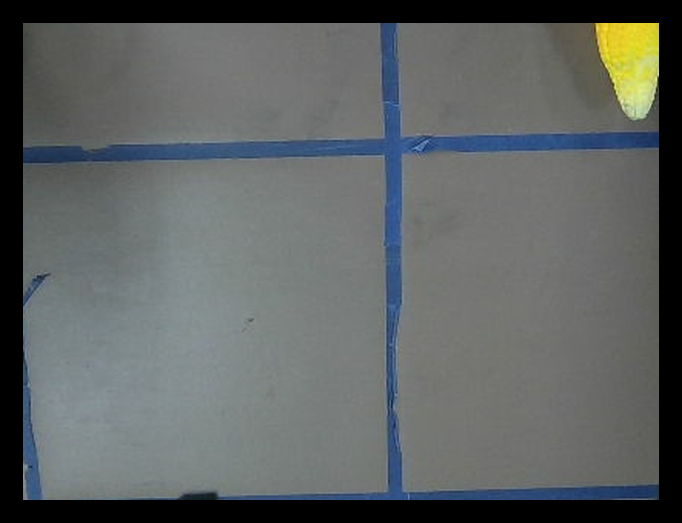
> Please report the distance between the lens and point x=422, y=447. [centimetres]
48.1
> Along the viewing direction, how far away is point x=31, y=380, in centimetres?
48.0
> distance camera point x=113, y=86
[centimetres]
43.6
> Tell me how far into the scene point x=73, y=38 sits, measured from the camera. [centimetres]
43.0
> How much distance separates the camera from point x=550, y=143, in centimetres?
43.4
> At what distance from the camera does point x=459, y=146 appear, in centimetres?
43.6
